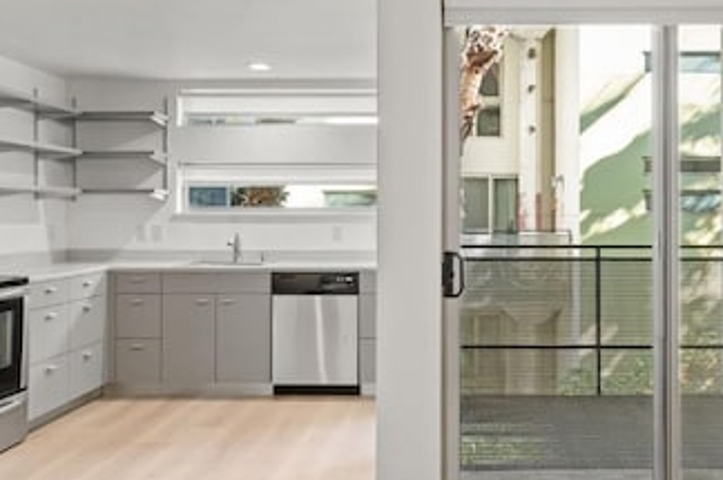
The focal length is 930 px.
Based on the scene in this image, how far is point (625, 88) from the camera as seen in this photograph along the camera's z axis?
3.65 meters

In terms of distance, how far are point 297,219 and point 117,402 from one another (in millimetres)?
1825

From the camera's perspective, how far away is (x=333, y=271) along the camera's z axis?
6286 millimetres

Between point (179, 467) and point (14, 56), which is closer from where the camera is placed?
point (179, 467)

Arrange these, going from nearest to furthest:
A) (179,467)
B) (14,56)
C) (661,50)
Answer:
(661,50), (179,467), (14,56)

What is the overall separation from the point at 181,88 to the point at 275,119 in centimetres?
73

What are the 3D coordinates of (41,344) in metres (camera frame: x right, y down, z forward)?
(-1.82, 0.60, 5.43)

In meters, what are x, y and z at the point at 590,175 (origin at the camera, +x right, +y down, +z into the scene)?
(0.91, -0.26, 3.68)

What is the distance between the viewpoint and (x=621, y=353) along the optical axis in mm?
3685

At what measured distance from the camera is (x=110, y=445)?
5083mm

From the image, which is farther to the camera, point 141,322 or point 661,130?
point 141,322

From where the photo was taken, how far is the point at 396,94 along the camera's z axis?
11.4ft

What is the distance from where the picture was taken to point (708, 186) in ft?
11.9

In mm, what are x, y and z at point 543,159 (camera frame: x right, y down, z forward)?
(730, -322, 3699)

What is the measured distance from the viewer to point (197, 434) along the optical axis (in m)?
5.32

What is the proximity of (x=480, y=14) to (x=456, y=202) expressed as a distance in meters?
0.73

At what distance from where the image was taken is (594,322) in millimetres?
3697

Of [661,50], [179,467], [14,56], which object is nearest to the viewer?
[661,50]

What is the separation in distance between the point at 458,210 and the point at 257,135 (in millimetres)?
3593

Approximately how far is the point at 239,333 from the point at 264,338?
0.17 meters

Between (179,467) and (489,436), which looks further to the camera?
(179,467)

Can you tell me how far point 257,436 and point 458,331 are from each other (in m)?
2.00

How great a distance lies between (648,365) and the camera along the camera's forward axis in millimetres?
3669
